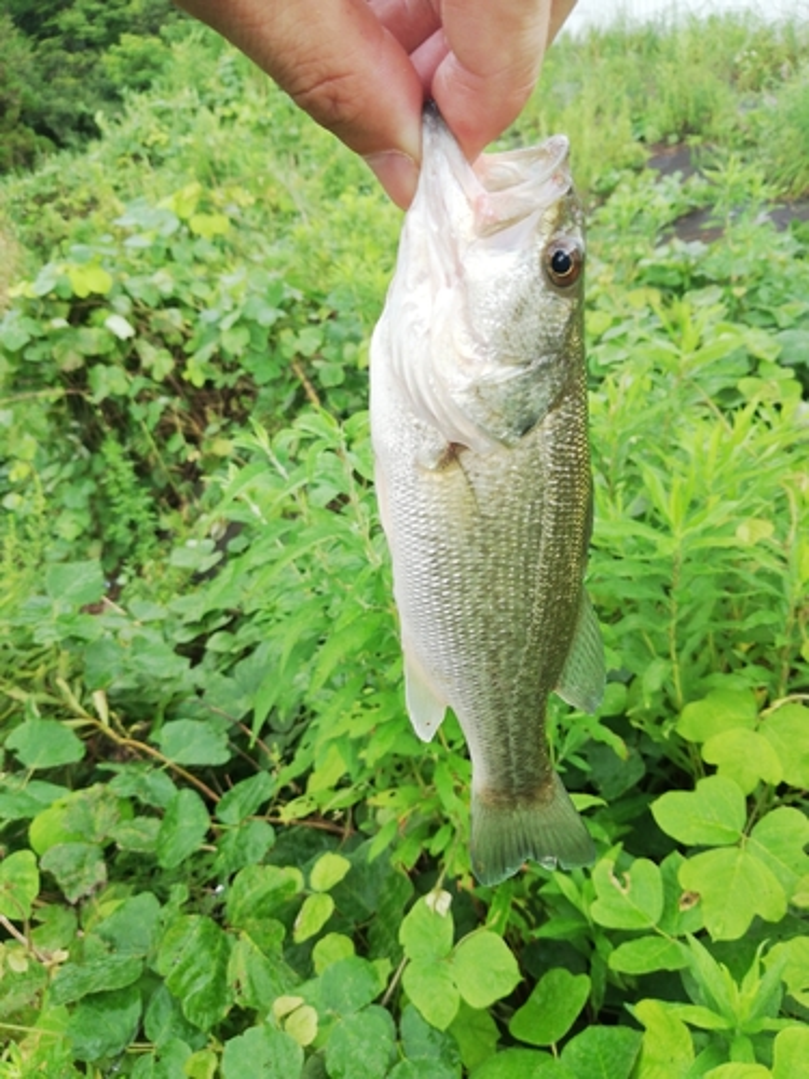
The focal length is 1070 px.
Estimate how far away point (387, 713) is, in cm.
60.4
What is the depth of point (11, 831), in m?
0.812
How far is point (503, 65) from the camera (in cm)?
48.1
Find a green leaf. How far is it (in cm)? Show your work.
Position in the image: (197, 967)
Edge pixels: (186, 916), (210, 1028)
Size in the image = √((210 − 186)² + (1028 − 916)²) = 115 px
True size ≈ 6.5 cm
Distance = focal length × true size ÷ size in the image = 1070 × 6.5 ÷ 115 = 60.5 cm
